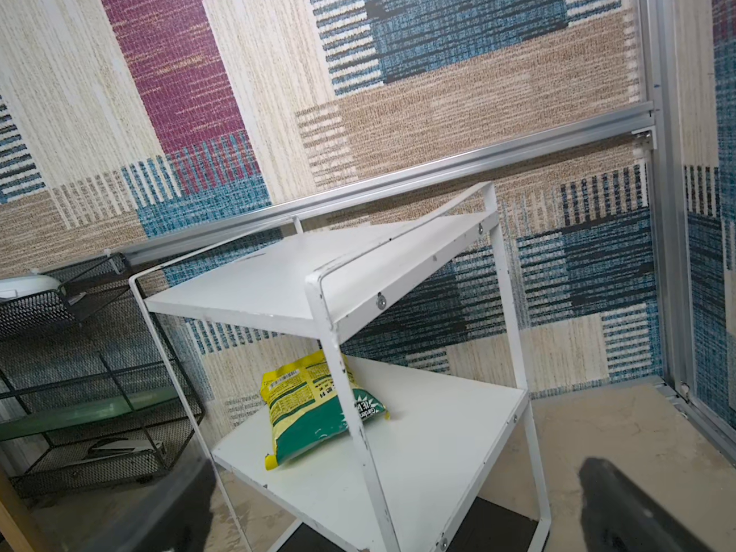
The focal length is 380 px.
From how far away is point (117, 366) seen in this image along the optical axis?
0.727m

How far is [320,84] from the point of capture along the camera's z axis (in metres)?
0.545

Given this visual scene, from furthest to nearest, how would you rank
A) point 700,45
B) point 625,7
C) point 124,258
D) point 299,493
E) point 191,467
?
point 124,258
point 625,7
point 700,45
point 299,493
point 191,467

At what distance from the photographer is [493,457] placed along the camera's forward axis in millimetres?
325

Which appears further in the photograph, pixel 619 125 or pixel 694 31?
pixel 619 125

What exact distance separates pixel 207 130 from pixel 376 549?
54.7 cm

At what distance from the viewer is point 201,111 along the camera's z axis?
1.884ft

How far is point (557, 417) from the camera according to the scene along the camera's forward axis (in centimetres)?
57.5

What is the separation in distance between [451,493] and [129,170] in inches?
24.35

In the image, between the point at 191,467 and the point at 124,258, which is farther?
the point at 124,258

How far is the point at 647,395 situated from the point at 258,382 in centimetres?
64.9

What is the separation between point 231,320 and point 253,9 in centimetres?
44.1

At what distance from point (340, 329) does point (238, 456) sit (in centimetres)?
29.9

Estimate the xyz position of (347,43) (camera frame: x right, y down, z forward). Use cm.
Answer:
(-2.6, -30.0, 52.3)

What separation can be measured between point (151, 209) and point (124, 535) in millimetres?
650

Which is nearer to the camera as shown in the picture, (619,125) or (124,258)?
(619,125)

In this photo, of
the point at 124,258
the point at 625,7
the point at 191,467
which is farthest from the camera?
the point at 124,258

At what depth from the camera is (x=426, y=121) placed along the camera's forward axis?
21.46 inches

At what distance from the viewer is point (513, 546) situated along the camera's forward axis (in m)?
0.413

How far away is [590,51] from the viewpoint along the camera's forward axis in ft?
1.615

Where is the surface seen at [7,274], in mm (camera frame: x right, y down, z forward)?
(-609, -5, 696)

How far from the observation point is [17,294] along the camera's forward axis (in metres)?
0.560

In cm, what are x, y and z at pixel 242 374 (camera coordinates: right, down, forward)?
(-22.6, 16.6, 72.3)
